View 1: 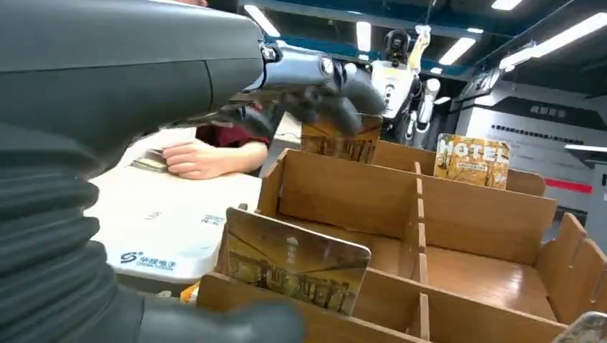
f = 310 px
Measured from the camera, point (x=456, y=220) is 19.8 cm away.
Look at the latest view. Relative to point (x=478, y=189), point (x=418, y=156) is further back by 3.6 cm.
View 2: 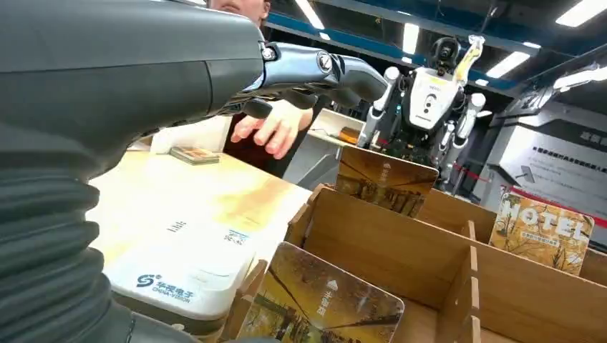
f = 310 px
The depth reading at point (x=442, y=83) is 198.0 cm.
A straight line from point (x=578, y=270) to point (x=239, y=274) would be 20.8 cm long.
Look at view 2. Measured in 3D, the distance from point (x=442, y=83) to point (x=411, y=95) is 19.6 cm.
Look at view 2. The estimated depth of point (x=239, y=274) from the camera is 22.9 cm.
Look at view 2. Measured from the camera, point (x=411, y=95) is 206.2 cm away.
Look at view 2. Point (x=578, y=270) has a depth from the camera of 16.8 cm.
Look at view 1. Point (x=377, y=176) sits 20.1 cm from the camera.
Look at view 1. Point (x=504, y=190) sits 19.8 cm from the camera.
